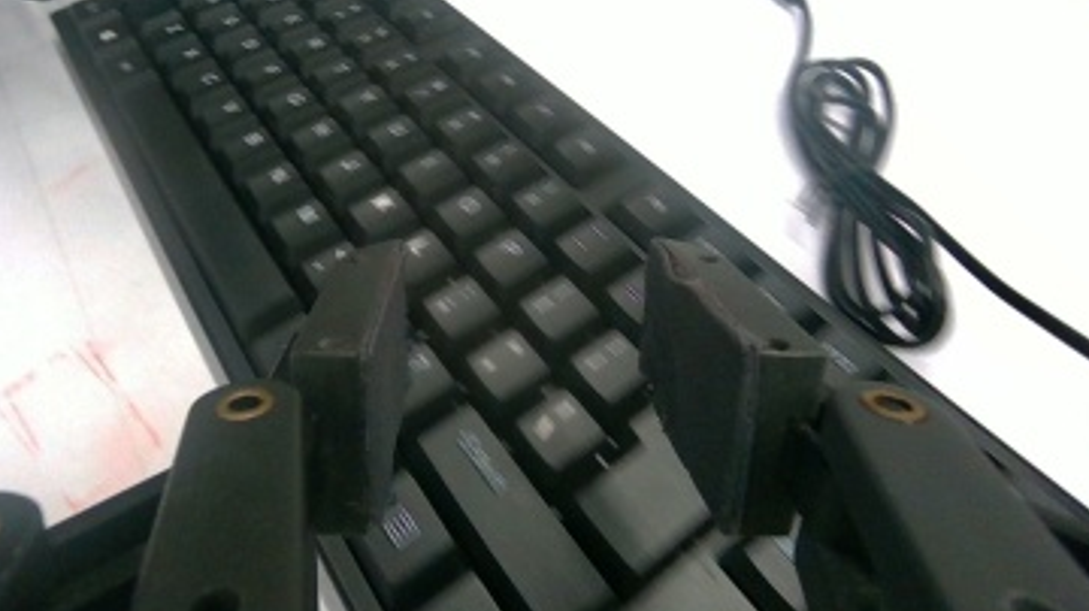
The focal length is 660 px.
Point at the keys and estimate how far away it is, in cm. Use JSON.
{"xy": [434, 179], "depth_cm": 18.4}
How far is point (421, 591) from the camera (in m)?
0.123
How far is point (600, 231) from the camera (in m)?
0.169
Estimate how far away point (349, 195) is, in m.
0.184
